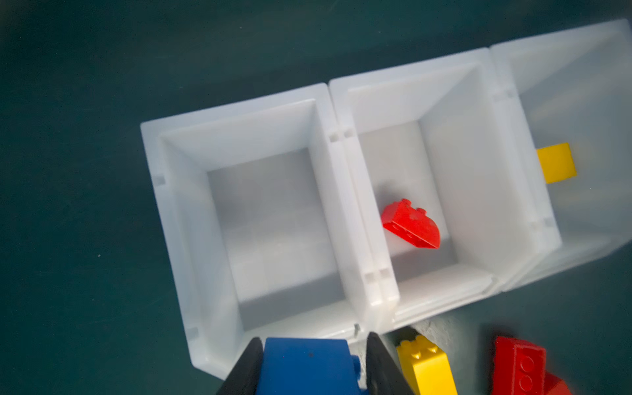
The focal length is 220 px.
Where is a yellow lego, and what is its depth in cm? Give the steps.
Position in the image: (556, 162)
Edge pixels: (552, 146), (561, 180)
Size in the image = √((561 − 552)² + (180 − 146)²) = 35 px
Physical size ≈ 3.1 cm
Depth = focal length × physical size / size in the image = 220 × 3.1 / 35 = 19.5 cm
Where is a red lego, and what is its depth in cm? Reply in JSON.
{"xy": [518, 358], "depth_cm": 21.1}
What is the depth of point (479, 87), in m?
0.16
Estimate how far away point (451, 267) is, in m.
0.22
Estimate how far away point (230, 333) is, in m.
0.17
